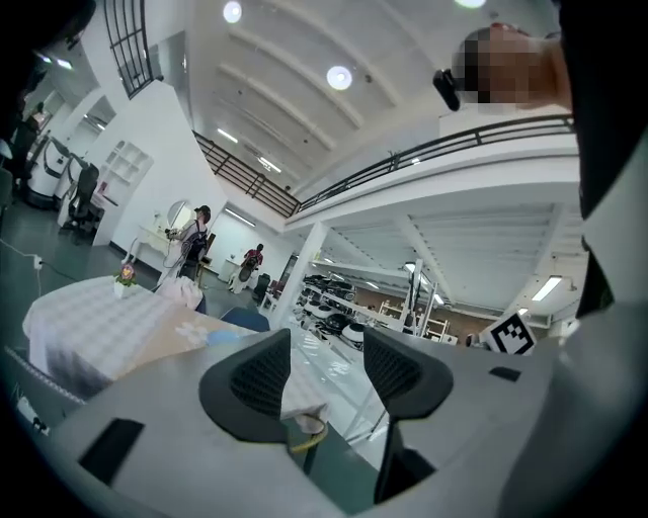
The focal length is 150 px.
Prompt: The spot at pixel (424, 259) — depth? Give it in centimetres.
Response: It's 264.0 centimetres away.

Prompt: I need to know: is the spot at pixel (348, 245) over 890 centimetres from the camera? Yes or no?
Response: No

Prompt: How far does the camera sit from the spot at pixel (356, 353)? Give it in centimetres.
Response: 129.9 centimetres.

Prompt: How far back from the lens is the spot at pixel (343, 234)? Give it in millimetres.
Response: 3781 millimetres from the camera.

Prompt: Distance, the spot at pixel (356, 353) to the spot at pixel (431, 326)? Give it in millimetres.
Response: Around 5153 millimetres.

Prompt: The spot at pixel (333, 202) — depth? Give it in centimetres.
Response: Estimated at 265.9 centimetres.

